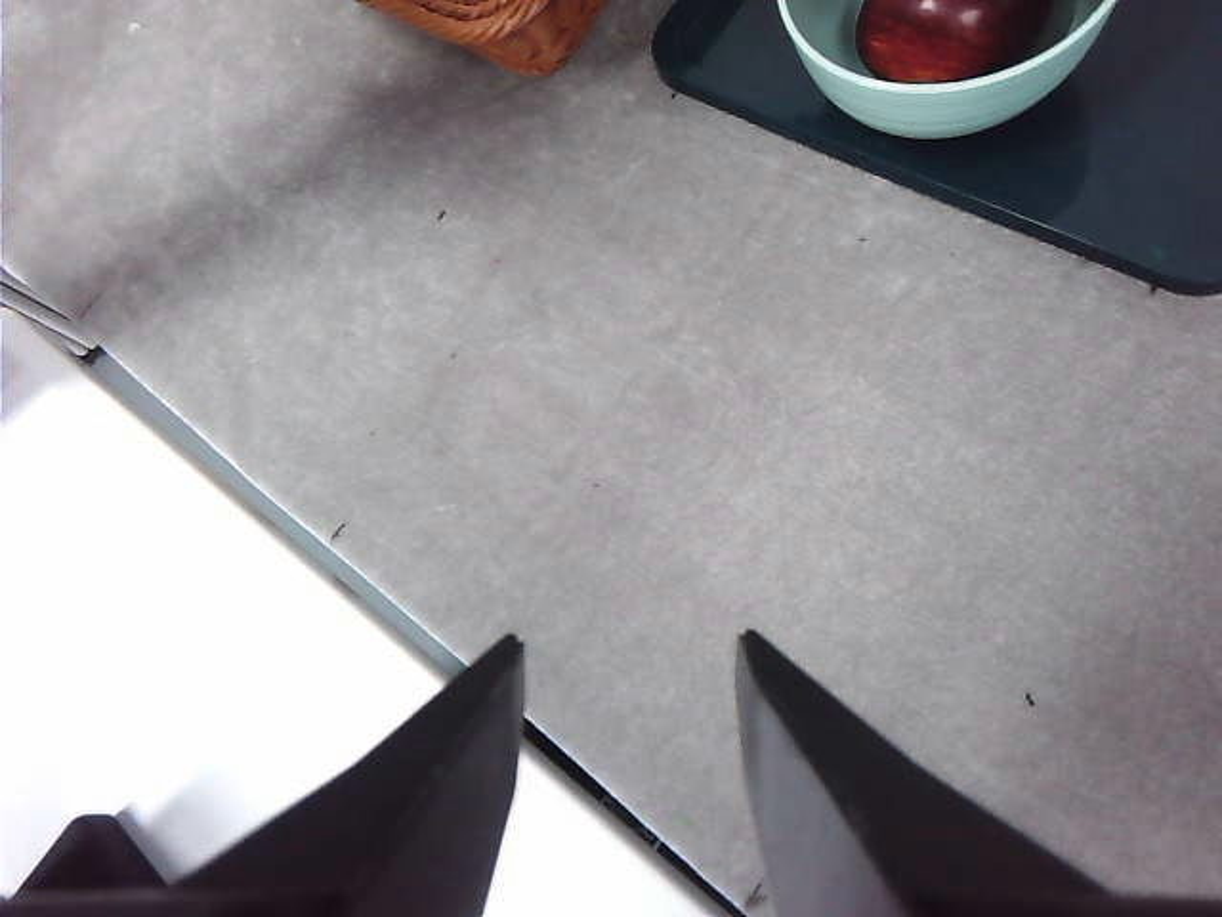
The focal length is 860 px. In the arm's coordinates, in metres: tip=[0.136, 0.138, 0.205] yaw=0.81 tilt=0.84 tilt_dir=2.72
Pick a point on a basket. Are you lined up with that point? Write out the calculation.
Basket: pixel (527, 37)
Going straight down, the gripper lands at: (818, 758)
Gap right in the image ≈ -0.094 m
Gap up in the image ≈ 0.301 m
Image right, in the arm's axes = (cos(yaw), sin(yaw)) = (cos(0.81), sin(0.81)) = (0.689, 0.724)
Image up, in the arm's axes = (-sin(yaw), cos(yaw)) = (-0.724, 0.689)
Move = gap right × image right + gap up × image up = -0.094 × (0.689, 0.724) + 0.301 × (-0.724, 0.689) = (-0.283, 0.139) m
Target = tip + move = (0.136, 0.138) + (-0.283, 0.139) = (-0.147, 0.277) m
Length of the move = √((-0.283)² + 0.139²) = 0.315 m
Lined up (within 0.02 m)? 0.315 ≥ 0.02, so no
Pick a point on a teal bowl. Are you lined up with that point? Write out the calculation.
Teal bowl: pixel (965, 106)
Going straight down, the gripper lands at: (818, 758)
Gap right in the image ≈ 0.074 m
Gap up in the image ≈ 0.205 m
Image right, in the arm's axes = (cos(yaw), sin(yaw)) = (cos(0.81), sin(0.81)) = (0.689, 0.724)
Image up, in the arm's axes = (-sin(yaw), cos(yaw)) = (-0.724, 0.689)
Move = gap right × image right + gap up × image up = 0.074 × (0.689, 0.724) + 0.205 × (-0.724, 0.689) = (-0.097, 0.195) m
Target = tip + move = (0.136, 0.138) + (-0.097, 0.195) = (0.039, 0.333) m
Length of the move = √((-0.097)² + 0.195²) = 0.218 m
Lined up (within 0.02 m)? 0.218 ≥ 0.02, so no
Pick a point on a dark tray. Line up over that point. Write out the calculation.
Dark tray: pixel (1104, 172)
Going straight down, the gripper lands at: (818, 758)
Gap right in the image ≈ 0.122 m
Gap up in the image ≈ 0.202 m
Image right, in the arm's axes = (cos(yaw), sin(yaw)) = (cos(0.81), sin(0.81)) = (0.689, 0.724)
Image up, in the arm's axes = (-sin(yaw), cos(yaw)) = (-0.724, 0.689)
Move = gap right × image right + gap up × image up = 0.122 × (0.689, 0.724) + 0.202 × (-0.724, 0.689) = (-0.062, 0.228) m
Target = tip + move = (0.136, 0.138) + (-0.062, 0.228) = (0.074, 0.366) m
Length of the move = √((-0.062)² + 0.228²) = 0.236 m
Lined up to begin with (within 0.02 m)? 0.236 ≥ 0.02, so no
